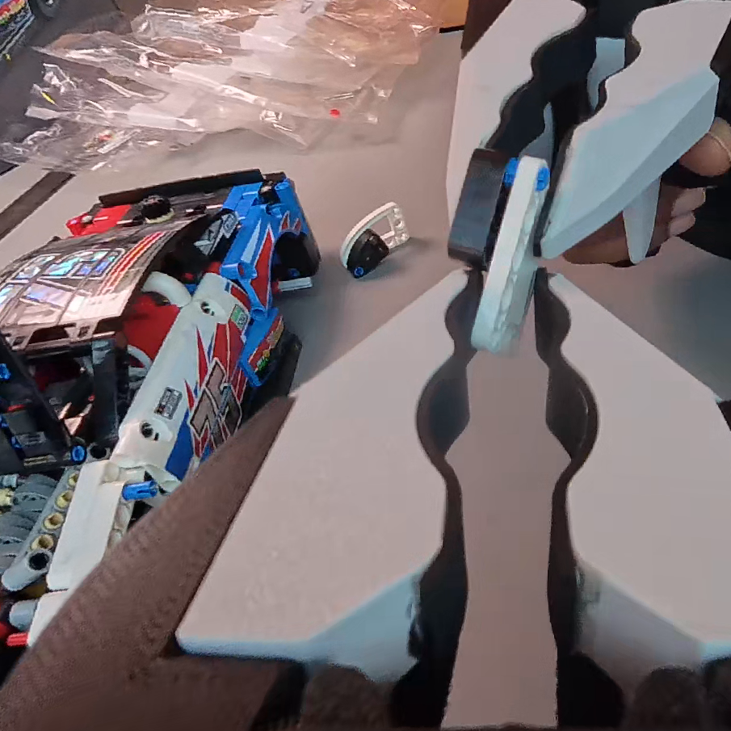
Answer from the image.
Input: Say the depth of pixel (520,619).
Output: Its depth is about 19.1 cm.
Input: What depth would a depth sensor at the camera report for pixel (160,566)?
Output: The camera is 7.9 cm from pixel (160,566).
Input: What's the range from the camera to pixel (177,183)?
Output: 36.0 cm or so.
